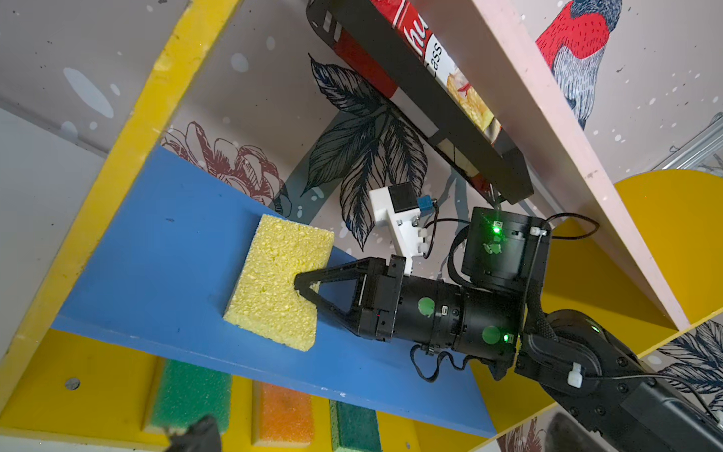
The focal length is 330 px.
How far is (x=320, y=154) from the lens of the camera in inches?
23.64

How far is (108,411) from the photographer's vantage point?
296 millimetres

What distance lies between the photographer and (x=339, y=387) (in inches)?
12.06

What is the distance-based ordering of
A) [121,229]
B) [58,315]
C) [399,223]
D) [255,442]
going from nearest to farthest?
[58,315] < [121,229] < [399,223] < [255,442]

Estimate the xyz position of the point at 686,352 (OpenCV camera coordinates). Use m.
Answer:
(0.611, 0.222, 0.588)

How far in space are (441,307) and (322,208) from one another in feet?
1.38

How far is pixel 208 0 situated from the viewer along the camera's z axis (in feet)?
0.40

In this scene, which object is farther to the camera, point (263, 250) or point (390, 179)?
point (390, 179)

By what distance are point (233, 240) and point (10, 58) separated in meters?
0.38

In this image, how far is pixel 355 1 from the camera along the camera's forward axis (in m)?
0.33

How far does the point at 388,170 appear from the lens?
2.114 feet

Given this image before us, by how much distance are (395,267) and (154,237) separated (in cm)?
19.5

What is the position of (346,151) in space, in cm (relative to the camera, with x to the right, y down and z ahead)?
(-2.5, -12.4, 60.7)

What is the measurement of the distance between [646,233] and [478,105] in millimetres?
268

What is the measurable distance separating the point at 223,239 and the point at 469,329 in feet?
0.79

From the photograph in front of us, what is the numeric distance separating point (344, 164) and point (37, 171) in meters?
0.40

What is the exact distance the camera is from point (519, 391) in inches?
17.50

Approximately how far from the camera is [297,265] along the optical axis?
33.2 cm

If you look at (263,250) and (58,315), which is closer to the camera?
(58,315)

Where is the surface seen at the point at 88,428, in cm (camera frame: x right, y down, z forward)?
(-21.9, 15.4, 28.1)

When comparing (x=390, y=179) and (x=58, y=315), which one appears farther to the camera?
(x=390, y=179)

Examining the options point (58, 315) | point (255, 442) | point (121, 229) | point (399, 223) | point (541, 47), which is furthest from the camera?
point (541, 47)

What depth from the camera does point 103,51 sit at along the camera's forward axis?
0.46m
